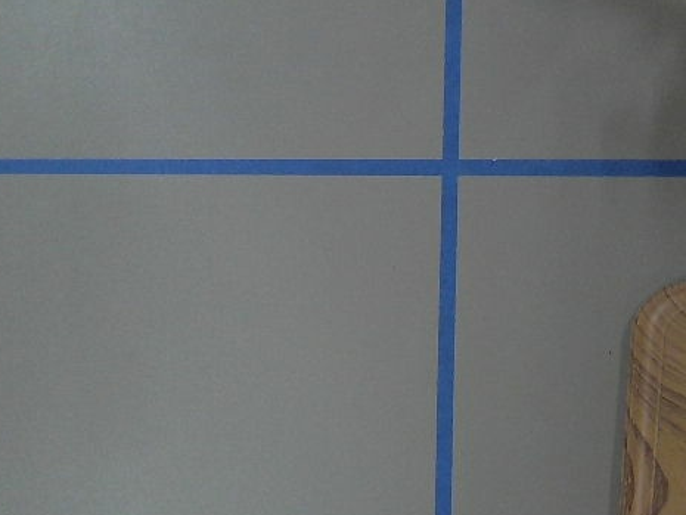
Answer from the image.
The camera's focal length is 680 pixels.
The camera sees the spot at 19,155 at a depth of 46.6 centimetres.
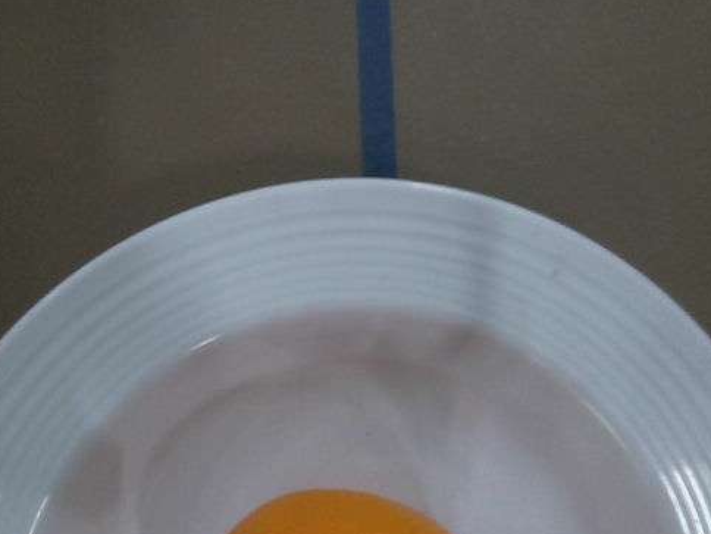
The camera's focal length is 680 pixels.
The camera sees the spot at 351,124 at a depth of 19.6 centimetres.
